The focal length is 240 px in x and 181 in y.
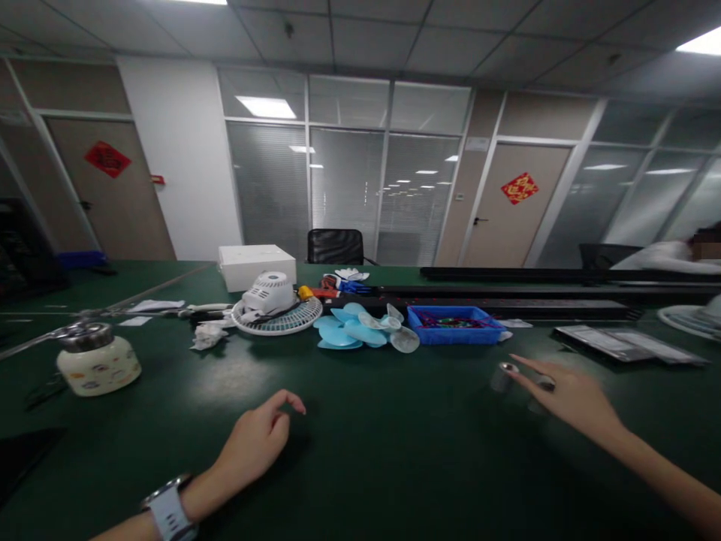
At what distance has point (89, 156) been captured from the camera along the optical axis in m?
2.882

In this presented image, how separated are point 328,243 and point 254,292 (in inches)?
53.29

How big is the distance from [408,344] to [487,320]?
22.3cm

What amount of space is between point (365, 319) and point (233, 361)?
0.916 feet

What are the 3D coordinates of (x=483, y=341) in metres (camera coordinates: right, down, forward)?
(0.285, 0.218, 0.542)

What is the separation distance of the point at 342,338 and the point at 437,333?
20.8 centimetres

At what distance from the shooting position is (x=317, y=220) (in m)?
3.665

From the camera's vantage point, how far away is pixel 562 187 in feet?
9.971

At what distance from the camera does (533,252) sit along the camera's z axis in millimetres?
3609

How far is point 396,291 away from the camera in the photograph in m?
0.767

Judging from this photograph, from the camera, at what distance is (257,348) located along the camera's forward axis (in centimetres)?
50.1

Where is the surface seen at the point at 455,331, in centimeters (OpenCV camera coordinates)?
(21.2, 18.0, 52.4)

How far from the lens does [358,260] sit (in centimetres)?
194.8

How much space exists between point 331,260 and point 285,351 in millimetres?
1363

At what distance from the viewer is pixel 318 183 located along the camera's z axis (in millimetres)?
3119

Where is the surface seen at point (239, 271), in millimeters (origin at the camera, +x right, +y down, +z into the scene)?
(-393, 5, 766)

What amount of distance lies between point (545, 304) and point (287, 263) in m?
0.855

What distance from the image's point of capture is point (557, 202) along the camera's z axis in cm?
323.4
